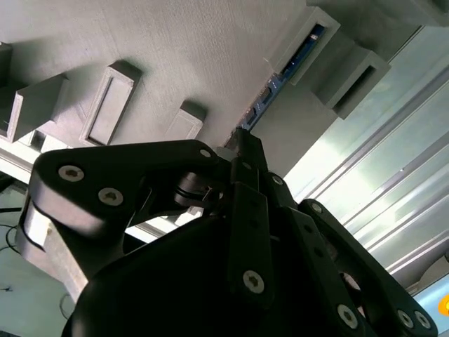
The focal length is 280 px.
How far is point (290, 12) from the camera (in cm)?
15.1
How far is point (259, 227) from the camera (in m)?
0.087
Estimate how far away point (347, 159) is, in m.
0.203
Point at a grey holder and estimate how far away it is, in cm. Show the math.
Position in the image: (121, 80)
Endpoints: (95, 98), (123, 111)
Apparent size = sqrt((123 - 95)^2 + (111 - 98)^2) = 31 px
Real size ≈ 1.8 cm
Distance from the camera = focal length * real size / apparent size = 280 * 1.8 / 31 = 16.3 cm
